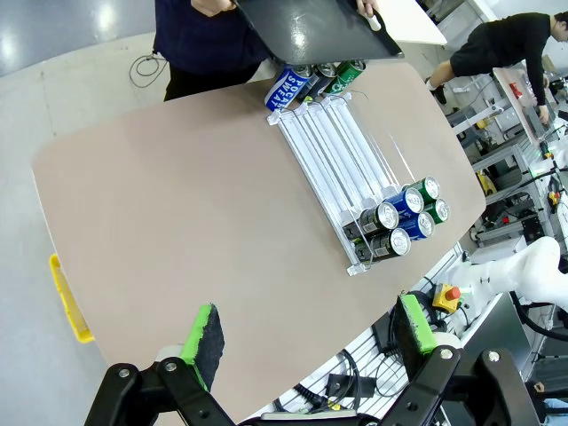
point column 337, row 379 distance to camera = 0.732 meters.
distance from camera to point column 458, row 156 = 0.987 meters.
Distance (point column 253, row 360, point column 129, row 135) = 0.463 meters.
